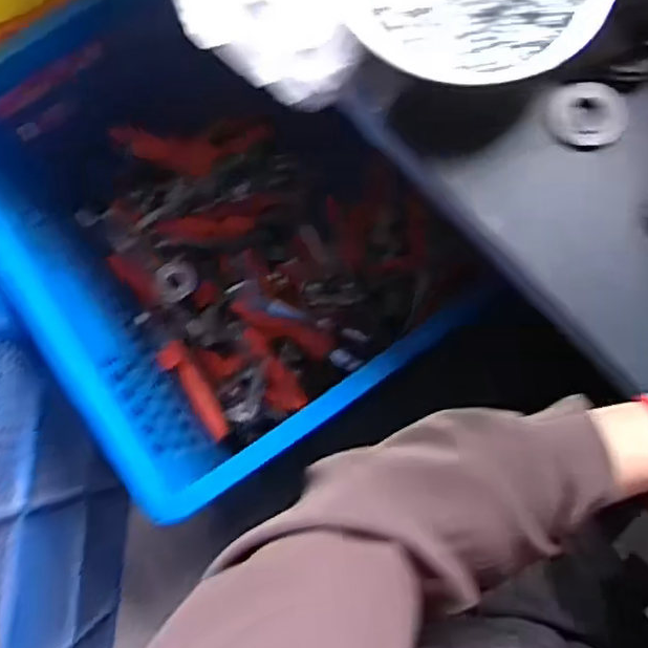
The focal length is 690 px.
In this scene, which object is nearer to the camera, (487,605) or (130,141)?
(487,605)

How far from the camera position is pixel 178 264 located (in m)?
0.93

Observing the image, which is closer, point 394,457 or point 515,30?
point 394,457

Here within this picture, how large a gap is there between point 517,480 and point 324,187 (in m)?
0.73

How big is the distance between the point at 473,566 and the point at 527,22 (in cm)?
32.2

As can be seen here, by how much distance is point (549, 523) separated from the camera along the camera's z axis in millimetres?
359

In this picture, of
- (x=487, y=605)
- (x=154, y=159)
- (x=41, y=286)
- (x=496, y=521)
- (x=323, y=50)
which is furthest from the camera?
(x=154, y=159)

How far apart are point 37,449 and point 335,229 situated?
501 mm

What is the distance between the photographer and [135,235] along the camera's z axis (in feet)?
3.19

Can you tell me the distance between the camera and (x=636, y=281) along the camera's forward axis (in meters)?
0.43

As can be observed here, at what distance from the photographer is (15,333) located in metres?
0.67

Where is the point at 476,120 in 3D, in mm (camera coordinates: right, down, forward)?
(104, -139, 456)

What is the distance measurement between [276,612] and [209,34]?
0.35 metres

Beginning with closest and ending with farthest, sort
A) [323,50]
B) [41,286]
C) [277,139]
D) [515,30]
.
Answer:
[515,30] < [323,50] < [41,286] < [277,139]

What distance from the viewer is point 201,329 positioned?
3.144 feet

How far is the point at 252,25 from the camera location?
45.9 centimetres

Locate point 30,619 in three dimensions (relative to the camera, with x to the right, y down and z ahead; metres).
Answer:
(-0.292, 0.295, 0.748)

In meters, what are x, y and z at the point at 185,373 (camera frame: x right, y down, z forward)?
(-0.171, 0.061, 0.890)

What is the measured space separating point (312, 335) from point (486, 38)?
535 mm

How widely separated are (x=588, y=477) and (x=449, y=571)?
0.286ft

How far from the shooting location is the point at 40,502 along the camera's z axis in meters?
0.75

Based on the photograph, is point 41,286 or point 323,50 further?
point 41,286

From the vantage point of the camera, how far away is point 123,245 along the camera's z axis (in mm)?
974
